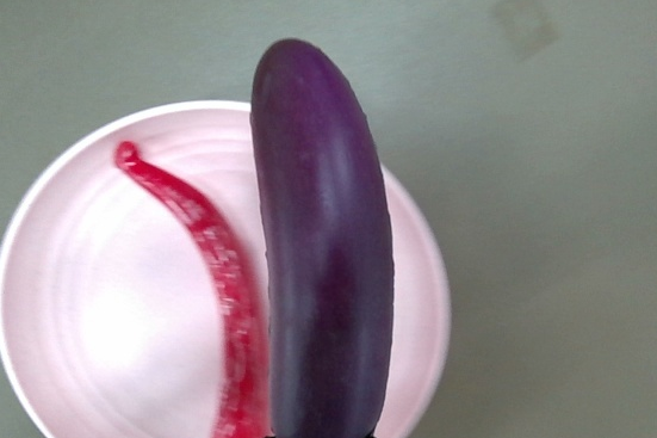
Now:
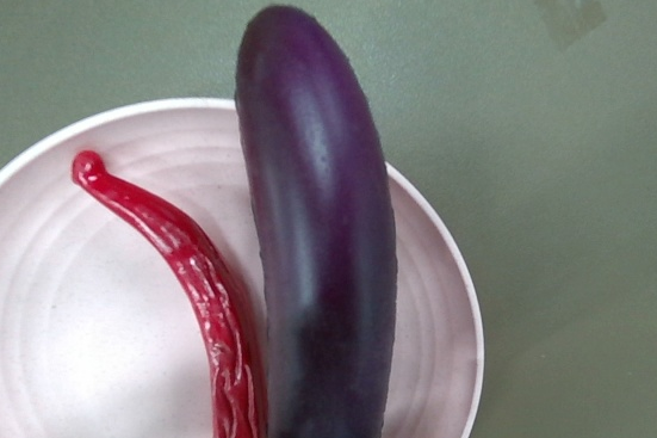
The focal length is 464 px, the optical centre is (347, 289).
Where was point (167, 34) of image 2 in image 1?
[191, 45]
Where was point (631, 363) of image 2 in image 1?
[582, 332]
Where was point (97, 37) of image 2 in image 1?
[134, 47]
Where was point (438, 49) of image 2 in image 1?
[416, 60]
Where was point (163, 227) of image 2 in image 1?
[185, 204]
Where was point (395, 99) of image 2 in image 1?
[379, 101]
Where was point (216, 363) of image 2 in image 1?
[226, 315]
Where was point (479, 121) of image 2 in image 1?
[451, 120]
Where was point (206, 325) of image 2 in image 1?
[219, 283]
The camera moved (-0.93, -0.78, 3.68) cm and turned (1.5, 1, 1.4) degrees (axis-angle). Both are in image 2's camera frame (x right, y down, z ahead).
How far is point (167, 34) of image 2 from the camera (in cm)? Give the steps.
Match in image 1: (191, 45)
Lens distortion: small
Without the rotation = (191, 45) rotated by (-1.5, -1, -1.4) degrees = (178, 63)
Parallax in y = 63 − 34 = 29 px
Pixels from centre = 63 − 289 = -226 px
Depth = (focal length × move down − pixels from centre × move ahead) ÷ parallax = (464 × (-0.78) − (-226) × 3.68) ÷ 29 = (-361.92 − (-831.68)) ÷ 29 = 469.76 ÷ 29 = 16.2 cm
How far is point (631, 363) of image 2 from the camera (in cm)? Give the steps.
Match in image 1: (582, 332)
Lens distortion: small
Without the rotation = (582, 332) rotated by (-1.5, -1, -1.4) degrees = (574, 338)
Parallax in x = 574 − 631 = -57 px
Pixels from centre = 574 − 347 = 227 px
Depth = (focal length × move right − pixels from centre × move ahead) ÷ parallax = (464 × (-0.93) − 227 × 3.68) ÷ (-57) = (-431.52 − 835.36) ÷ (-57) = -1266.88 ÷ (-57) = 22.2 cm
